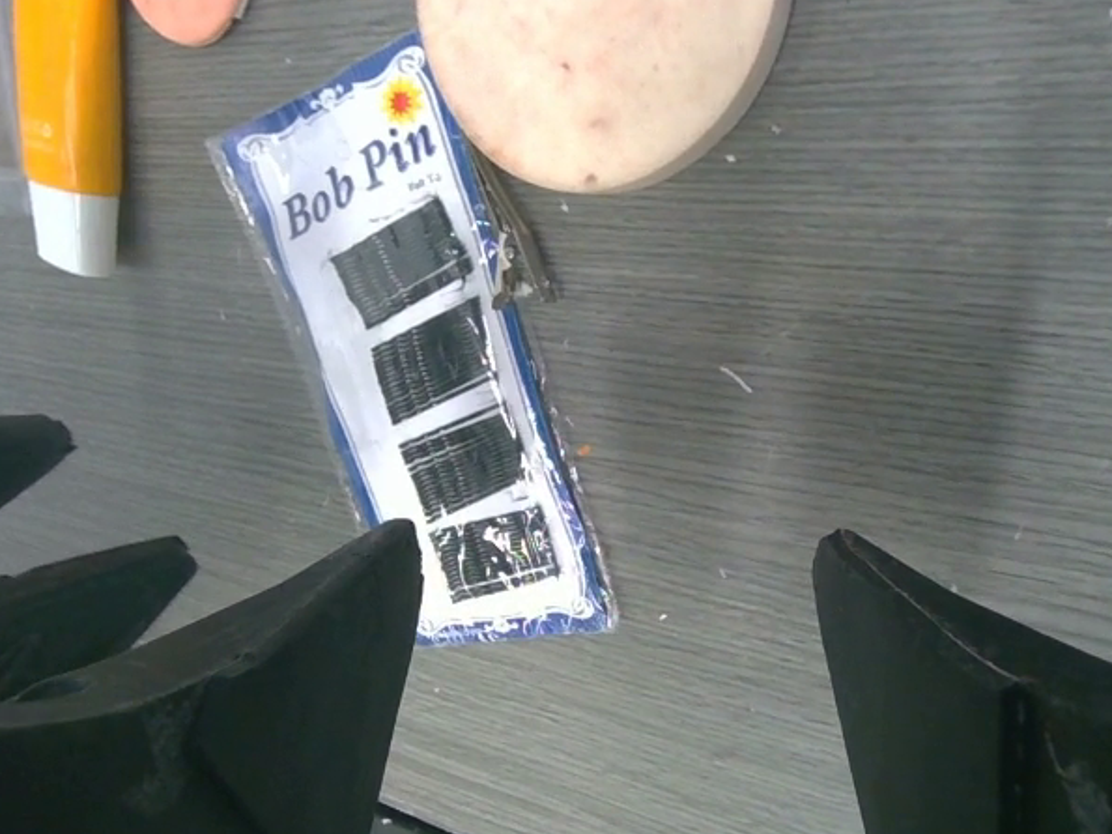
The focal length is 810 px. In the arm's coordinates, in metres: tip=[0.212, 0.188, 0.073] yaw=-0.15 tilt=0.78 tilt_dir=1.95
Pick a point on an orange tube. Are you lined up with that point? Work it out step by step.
Orange tube: pixel (55, 122)
Going straight down, the gripper lands at: (729, 471)
Gap right in the image: about -0.216 m
Gap up in the image: about 0.096 m
Image right, in the arm's axes = (cos(yaw), sin(yaw)) = (cos(-0.15), sin(-0.15)) = (0.989, -0.149)
Image up, in the arm's axes = (-sin(yaw), cos(yaw)) = (0.149, 0.989)
Move = gap right * image right + gap up * image up = -0.216 * (0.989, -0.149) + 0.096 * (0.149, 0.989) = (-0.199, 0.127) m
Target = tip + move = (0.212, 0.188) + (-0.199, 0.127) = (0.013, 0.315) m
Distance to move = sqrt((-0.199)^2 + 0.127^2) = 0.236 m
Lined up (within 0.02 m)? 0.236 >= 0.02, so no
